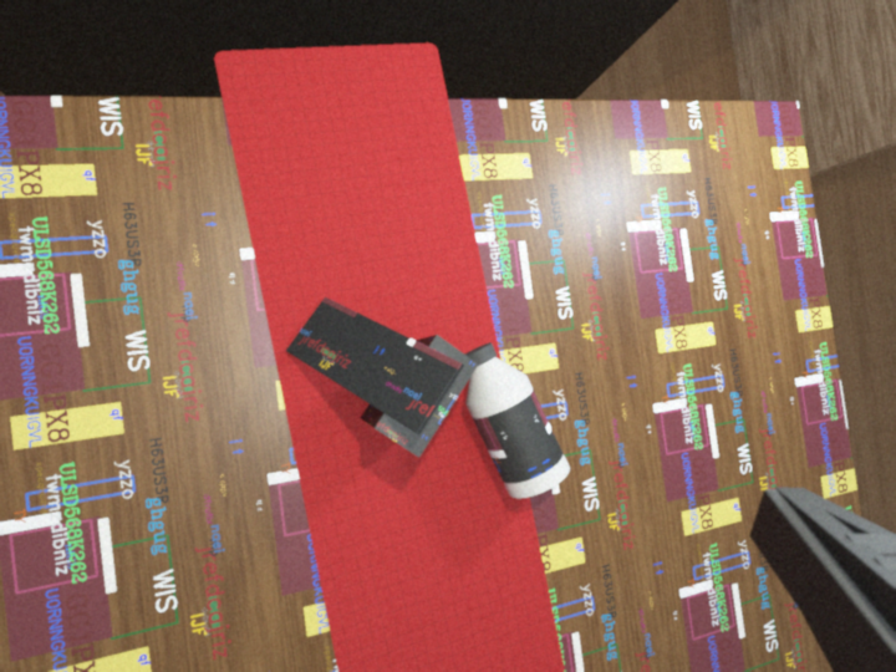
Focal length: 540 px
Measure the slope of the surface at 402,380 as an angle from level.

48 degrees

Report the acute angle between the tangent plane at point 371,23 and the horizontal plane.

90 degrees

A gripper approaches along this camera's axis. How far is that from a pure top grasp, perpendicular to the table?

16 degrees

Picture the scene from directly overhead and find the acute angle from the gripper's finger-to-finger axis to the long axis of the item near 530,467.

63 degrees

